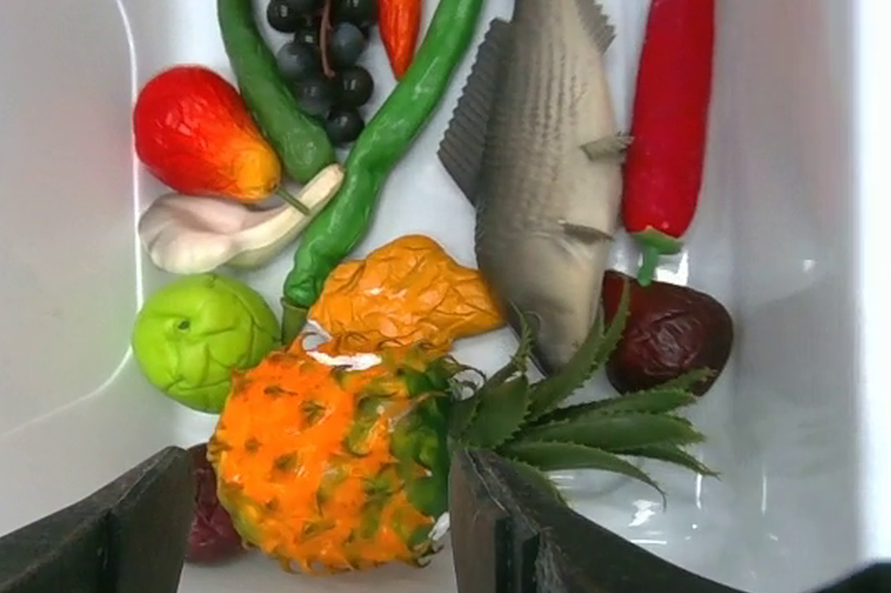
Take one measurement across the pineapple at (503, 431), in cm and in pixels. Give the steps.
Physical size: about 18.0 cm
Edges: (216, 473), (689, 404)
Apparent size = sqrt((689 - 216)^2 + (473 - 404)^2) = 478 px
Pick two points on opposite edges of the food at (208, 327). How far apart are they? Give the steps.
Physical size: about 5.9 cm
Edges: (156, 385), (244, 287)
Apparent size = sqrt((244 - 156)^2 + (385 - 287)^2) = 132 px
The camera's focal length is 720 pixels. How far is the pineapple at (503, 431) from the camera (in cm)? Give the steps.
Distance = focal length * physical size / apparent size = 720 * 18.0 / 478 = 27.1 cm
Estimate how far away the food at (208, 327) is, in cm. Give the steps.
Distance = focal length * physical size / apparent size = 720 * 5.9 / 132 = 32.2 cm
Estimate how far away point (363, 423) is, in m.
0.258
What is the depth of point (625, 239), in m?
0.299
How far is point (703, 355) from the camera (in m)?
0.267
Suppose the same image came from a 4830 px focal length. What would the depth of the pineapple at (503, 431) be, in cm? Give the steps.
Distance = focal length * physical size / apparent size = 4830 * 18.0 / 478 = 181.9 cm
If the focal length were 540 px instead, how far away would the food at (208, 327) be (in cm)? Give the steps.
Distance = focal length * physical size / apparent size = 540 * 5.9 / 132 = 24.1 cm
